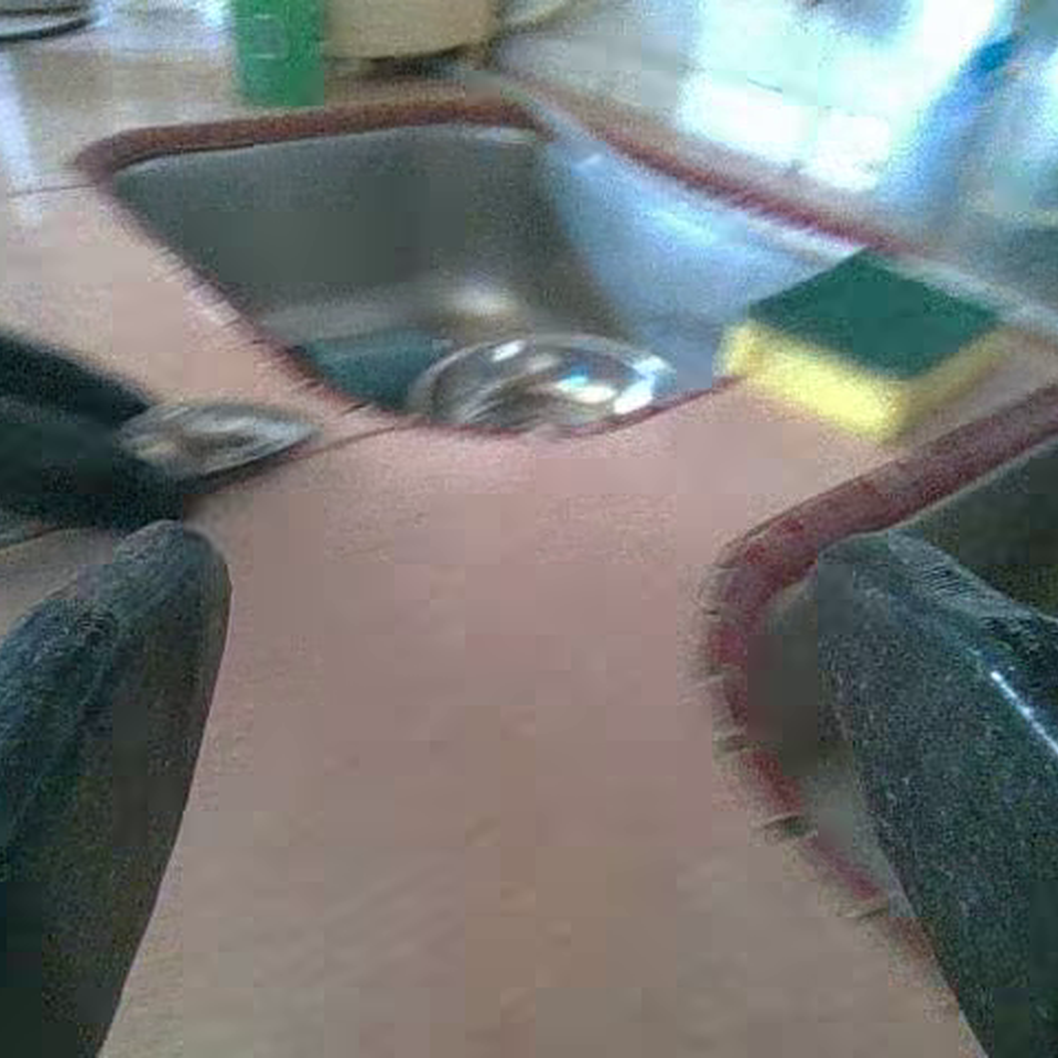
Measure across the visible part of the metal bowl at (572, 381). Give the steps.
Physical size ≈ 13.5 cm
Edge pixels: (417, 381), (675, 381)
Apparent size = 675 - 417 = 258 px
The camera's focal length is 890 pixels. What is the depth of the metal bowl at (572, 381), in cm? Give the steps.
Depth = focal length · physical size / apparent size = 890 · 13.5 / 258 = 46.6 cm
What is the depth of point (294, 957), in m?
0.15
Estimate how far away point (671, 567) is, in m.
0.24
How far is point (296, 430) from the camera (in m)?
0.29
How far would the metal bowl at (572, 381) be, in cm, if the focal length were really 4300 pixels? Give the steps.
Depth = focal length · physical size / apparent size = 4300 · 13.5 / 258 = 225.0 cm
